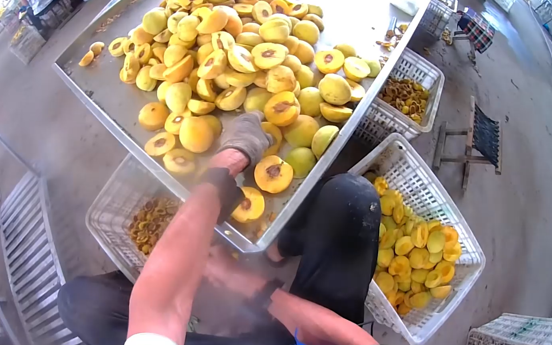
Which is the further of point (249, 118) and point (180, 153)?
point (180, 153)

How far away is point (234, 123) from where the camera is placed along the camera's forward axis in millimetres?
410

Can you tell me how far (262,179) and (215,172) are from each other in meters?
0.119

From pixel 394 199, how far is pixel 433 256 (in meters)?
0.234

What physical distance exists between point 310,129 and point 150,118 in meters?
0.364

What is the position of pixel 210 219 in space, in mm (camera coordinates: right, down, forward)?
(-89, 63, 320)

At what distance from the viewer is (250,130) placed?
396 mm

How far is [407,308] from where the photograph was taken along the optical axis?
2.157 feet

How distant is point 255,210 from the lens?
0.433 meters

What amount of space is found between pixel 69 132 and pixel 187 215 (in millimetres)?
1291

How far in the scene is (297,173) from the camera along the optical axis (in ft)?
1.544

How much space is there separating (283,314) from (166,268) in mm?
231

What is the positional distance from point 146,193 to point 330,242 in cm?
72.4

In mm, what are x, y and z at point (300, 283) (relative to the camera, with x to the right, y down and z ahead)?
(49, 204, 419)

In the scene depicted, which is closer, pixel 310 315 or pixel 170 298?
pixel 170 298

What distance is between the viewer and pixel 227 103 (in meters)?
0.497

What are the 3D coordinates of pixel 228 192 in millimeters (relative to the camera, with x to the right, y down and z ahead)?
(-69, 29, 357)

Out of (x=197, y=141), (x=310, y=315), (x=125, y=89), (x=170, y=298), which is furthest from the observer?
(x=125, y=89)

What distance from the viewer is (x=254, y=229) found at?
0.452 meters

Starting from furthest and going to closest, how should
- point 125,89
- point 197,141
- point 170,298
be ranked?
point 125,89 → point 197,141 → point 170,298

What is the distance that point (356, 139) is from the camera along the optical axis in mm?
950

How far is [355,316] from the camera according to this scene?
15.54 inches
